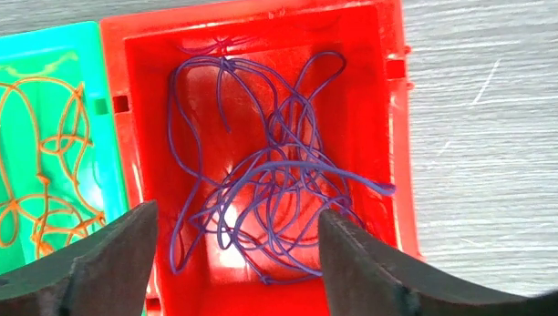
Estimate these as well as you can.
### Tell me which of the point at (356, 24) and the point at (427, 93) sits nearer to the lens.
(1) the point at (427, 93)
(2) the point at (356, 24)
2

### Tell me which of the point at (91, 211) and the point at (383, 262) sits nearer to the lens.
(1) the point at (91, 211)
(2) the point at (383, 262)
2

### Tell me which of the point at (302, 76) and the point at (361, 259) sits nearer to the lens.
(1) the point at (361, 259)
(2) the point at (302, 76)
1

